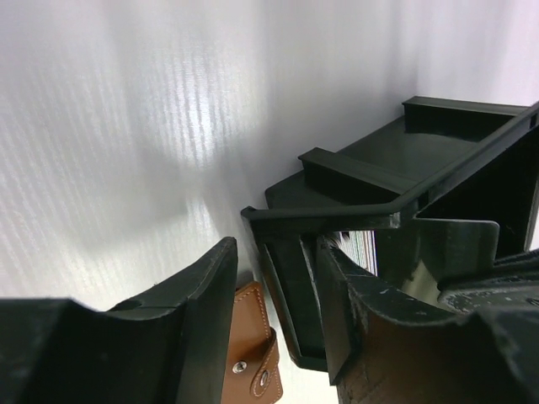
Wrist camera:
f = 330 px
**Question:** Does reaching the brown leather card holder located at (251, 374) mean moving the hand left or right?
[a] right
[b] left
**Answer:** [b] left

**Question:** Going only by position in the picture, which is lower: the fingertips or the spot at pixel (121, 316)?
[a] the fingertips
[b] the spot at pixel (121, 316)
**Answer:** [b] the spot at pixel (121, 316)

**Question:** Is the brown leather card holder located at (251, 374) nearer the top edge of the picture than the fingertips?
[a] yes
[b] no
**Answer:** [b] no

